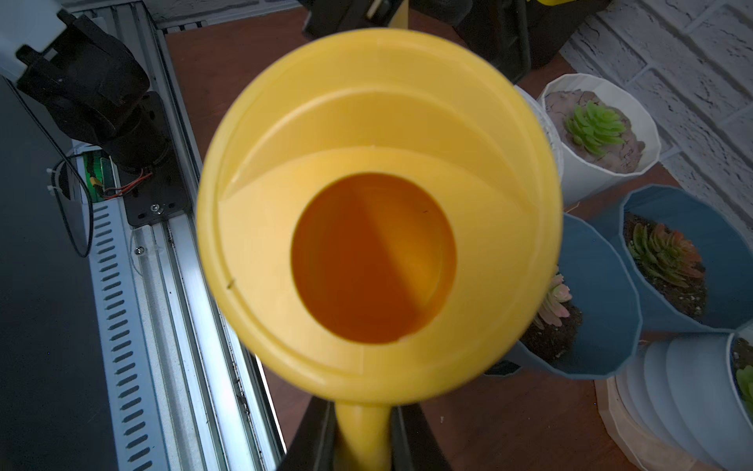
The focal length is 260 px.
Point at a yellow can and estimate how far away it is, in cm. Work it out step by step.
Location: (346, 144)
Edge pixels: (239, 336), (532, 114)
Size in the image = sqrt((532 - 239)^2 + (336 - 114)^2) = 368 px
Physical size ≈ 8.0 cm
Depth = focal length * physical size / size in the image = 260 * 8.0 / 368 = 5.7 cm
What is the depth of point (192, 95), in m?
0.405
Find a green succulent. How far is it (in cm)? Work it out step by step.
Location: (594, 126)
Edge pixels: (573, 111), (619, 144)
Size in the image = sqrt((619 - 573)^2 + (144 - 111)^2) = 57 px
Physical size ≈ 6.4 cm
Depth = focal length * physical size / size in the image = 260 * 6.4 / 57 = 29.2 cm
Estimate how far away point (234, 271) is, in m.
0.060
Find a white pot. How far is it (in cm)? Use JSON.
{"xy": [586, 179], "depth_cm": 29.4}
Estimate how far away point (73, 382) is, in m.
0.263
